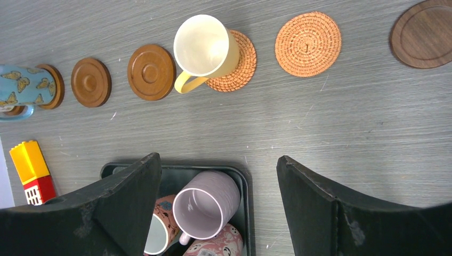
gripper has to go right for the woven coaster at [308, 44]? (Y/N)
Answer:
Y
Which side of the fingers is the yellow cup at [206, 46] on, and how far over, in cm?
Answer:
2.3 cm to the left, approximately.
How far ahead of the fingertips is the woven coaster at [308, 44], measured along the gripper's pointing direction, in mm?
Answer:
Estimated 256 mm.
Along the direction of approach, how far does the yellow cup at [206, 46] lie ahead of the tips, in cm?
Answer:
26.1 cm or so.
